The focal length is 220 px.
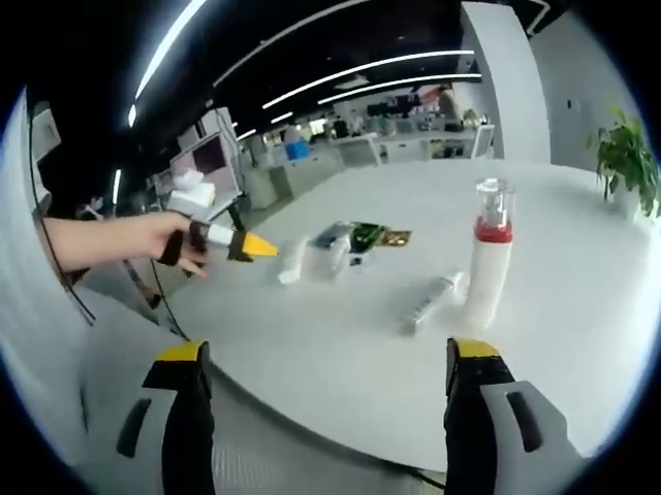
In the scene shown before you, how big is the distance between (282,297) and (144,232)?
25.1cm

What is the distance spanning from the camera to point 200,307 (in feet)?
1.335

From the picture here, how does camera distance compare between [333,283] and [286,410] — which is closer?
[286,410]

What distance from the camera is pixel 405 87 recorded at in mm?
3657

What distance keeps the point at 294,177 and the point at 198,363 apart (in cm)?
315.2

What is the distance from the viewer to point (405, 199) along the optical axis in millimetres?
597

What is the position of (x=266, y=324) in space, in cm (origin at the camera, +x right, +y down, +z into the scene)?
(-9.5, 12.0, 32.1)

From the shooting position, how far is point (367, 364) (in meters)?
0.219

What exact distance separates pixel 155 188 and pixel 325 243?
138.8 centimetres

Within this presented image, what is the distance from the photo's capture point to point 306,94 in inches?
163.45

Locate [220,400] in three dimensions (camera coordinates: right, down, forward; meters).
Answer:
(-0.139, 0.199, 0.208)

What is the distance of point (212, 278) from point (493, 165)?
1.148 m

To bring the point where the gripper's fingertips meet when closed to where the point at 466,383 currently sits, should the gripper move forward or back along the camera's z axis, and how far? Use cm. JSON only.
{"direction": "back", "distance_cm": 7.0}

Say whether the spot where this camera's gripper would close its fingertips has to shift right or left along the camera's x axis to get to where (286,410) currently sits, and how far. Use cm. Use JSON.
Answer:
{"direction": "left", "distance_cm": 5.6}

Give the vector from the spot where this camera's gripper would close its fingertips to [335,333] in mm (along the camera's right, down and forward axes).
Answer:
(-1, 57, 144)

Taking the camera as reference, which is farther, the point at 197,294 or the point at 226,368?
the point at 197,294

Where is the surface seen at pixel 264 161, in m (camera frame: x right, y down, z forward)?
(-1.037, -1.449, 3.341)

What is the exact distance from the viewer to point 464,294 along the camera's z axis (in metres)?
0.254

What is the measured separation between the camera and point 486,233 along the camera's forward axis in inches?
5.99

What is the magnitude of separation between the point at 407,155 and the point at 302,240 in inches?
85.06

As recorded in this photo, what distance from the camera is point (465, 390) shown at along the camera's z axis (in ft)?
0.179

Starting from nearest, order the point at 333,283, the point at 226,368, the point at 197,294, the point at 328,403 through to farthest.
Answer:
the point at 328,403, the point at 226,368, the point at 333,283, the point at 197,294

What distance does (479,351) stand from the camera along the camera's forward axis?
7.4cm

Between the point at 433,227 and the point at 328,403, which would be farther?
the point at 433,227

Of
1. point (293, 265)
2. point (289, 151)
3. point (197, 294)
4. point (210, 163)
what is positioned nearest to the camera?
point (293, 265)

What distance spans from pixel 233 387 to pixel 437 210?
545 mm

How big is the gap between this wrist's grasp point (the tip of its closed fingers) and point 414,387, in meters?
0.124
